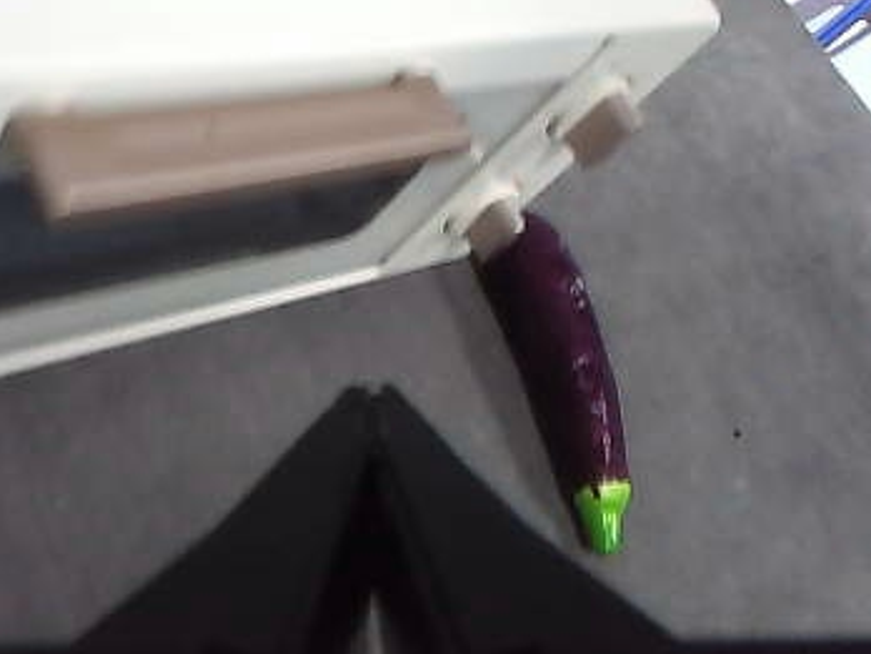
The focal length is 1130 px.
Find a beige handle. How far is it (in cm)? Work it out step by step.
Location: (186, 154)
Opposite edges: (233, 104), (241, 191)
Size in pixels = sqrt((241 - 233)^2 + (191 - 104)^2) = 87 px
Actual size: about 2.4 cm
Distance = focal length * actual size / size in pixels = 1130 * 2.4 / 87 = 31.2 cm
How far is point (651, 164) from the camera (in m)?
0.72
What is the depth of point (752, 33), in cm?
88.6
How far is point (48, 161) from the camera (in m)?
0.27
